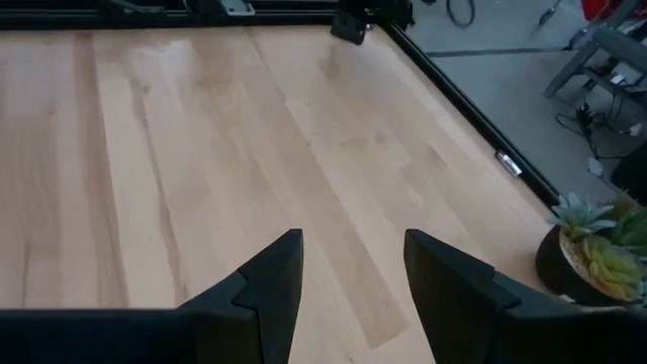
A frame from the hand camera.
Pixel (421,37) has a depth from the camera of 267 centimeters.
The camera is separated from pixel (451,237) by 40 centimeters.
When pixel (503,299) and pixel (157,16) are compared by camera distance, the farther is pixel (157,16).
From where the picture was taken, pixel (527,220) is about 45 centimeters away.
